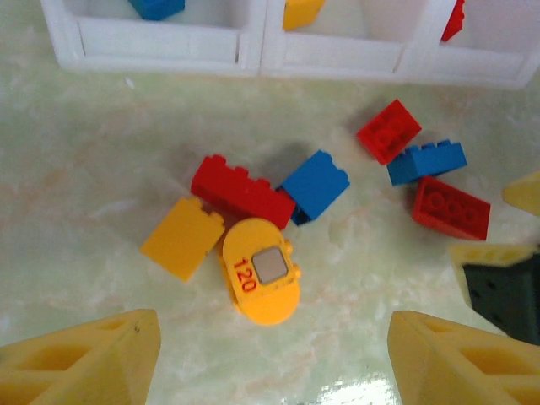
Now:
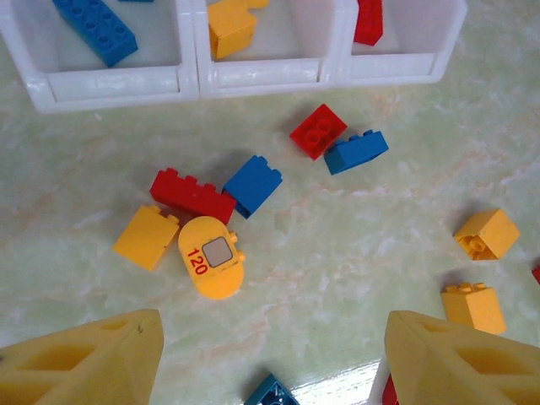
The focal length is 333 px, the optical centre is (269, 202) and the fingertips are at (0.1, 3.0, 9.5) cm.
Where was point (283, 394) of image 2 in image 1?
out of view
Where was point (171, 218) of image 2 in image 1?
[215, 216]
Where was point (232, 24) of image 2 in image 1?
out of view
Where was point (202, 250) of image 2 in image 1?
[252, 261]
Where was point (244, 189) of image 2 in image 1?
[305, 189]
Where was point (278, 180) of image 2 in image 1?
[344, 182]
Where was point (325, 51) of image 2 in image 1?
[410, 35]
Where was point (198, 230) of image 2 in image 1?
[249, 235]
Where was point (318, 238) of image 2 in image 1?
[377, 256]
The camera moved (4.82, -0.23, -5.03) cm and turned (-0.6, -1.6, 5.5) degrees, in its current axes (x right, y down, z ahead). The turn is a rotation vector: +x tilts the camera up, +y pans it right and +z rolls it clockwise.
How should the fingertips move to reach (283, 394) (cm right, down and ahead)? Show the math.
Same point in image 1: out of view, so can't triangulate
Depth by eye ≈ 25.2 cm
Right of the camera ≈ 1.0 cm
Down from the camera ≈ 14.7 cm
Offset = (right, down, depth) − fingertips = (1.0, 14.7, 25.2) − (0.1, 3.0, 9.5) = (0.9, 11.7, 15.7) cm
Between the fingers? no
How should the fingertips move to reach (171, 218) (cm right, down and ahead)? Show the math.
Same point in image 1: (215, 216)
Lens distortion: small
Without the rotation = (215, 216) rotated by (0.6, 1.6, -5.5) degrees = (226, 217)
Shift in x = 226 − 171 = 55 px
Pixels from centre = 226 − 269 = -43 px
Depth = (focal length × move right − pixels from centre × move ahead) / shift = (333 × 4.82 − (-43) × (-5.03)) / 55 = (1605.06 − 216.29) / 55 = 1388.77 / 55 = 25.3 cm
Right of the camera = (x − centre x) × depth / focal length = (171 − 269) × 25.3 / 333 = -7.4 cm
Down from the camera = (y − centre y) × depth / focal length = (218 − 202) × 25.3 / 333 = 1.2 cm
Offset = (right, down, depth) − fingertips = (-7.4, 1.2, 25.3) − (0.1, 3.0, 9.5) = (-7.5, -1.8, 15.8) cm
Between the fingers? no
